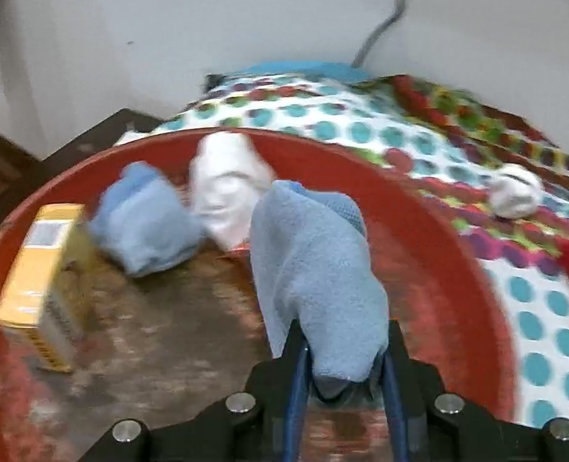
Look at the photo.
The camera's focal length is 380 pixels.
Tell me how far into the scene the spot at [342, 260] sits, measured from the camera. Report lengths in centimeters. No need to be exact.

About 11 centimeters.

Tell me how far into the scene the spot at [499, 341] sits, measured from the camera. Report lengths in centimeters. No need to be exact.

About 17 centimeters.

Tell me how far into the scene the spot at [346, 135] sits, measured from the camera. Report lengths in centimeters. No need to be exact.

About 34 centimeters.

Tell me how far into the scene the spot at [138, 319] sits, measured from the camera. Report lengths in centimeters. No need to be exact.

About 21 centimeters.

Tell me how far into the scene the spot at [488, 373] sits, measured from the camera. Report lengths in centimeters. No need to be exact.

About 17 centimeters.

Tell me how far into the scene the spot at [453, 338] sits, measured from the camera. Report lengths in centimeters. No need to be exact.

About 21 centimeters.

